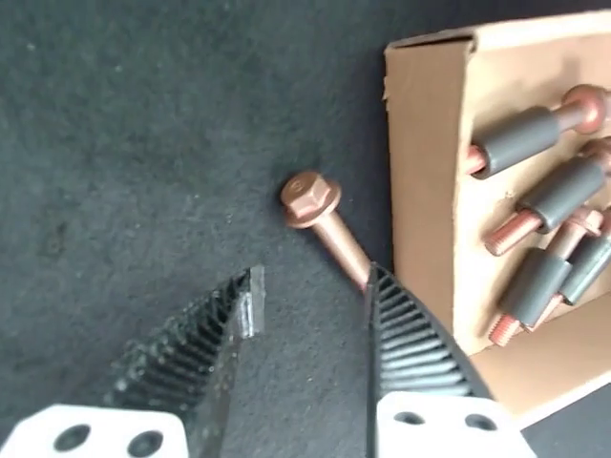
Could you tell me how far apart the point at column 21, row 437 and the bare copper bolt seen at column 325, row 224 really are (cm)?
Straight line: 11 cm.
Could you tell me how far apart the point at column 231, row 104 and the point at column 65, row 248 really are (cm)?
Straight line: 7 cm.
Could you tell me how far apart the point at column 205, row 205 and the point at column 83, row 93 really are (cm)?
Straight line: 5 cm.
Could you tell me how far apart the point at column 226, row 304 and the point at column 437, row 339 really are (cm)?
Straight line: 5 cm.
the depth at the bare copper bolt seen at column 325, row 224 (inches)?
I'd estimate 6 in.
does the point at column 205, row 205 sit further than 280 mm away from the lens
No
